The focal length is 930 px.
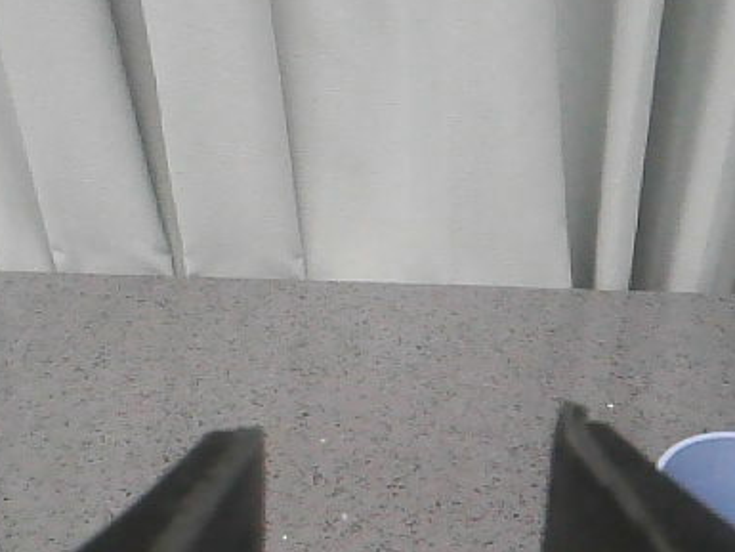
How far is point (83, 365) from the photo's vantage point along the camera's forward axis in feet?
1.956

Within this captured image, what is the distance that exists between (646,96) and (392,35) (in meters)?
0.174

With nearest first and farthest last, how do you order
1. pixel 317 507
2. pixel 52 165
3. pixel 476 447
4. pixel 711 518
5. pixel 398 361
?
pixel 711 518 → pixel 317 507 → pixel 476 447 → pixel 398 361 → pixel 52 165

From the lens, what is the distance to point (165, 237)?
68.6 cm

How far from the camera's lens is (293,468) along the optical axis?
511 mm

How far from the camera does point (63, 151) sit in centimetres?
64.4

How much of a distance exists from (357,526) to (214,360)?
17.4cm

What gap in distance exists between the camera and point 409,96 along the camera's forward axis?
0.628 meters

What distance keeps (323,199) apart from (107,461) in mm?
247

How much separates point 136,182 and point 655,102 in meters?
0.366

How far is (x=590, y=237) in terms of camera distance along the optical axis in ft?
2.238

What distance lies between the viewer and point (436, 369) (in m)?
0.592

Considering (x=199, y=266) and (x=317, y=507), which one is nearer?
(x=317, y=507)

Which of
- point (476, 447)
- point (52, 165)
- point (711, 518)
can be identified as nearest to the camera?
point (711, 518)

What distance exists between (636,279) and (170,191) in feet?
1.175

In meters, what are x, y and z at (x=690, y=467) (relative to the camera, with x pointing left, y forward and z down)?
(-0.128, 0.370, 0.076)

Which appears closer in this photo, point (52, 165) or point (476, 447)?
point (476, 447)

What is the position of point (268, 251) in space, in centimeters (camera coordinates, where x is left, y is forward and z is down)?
(7.2, 68.0, -1.8)

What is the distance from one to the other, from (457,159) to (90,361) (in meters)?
0.274

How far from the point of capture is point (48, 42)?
60.2 cm

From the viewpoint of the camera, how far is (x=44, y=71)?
0.613 meters

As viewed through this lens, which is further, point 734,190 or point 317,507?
point 734,190

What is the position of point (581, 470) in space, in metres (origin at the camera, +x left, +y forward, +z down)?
(-0.023, 0.102, 0.021)
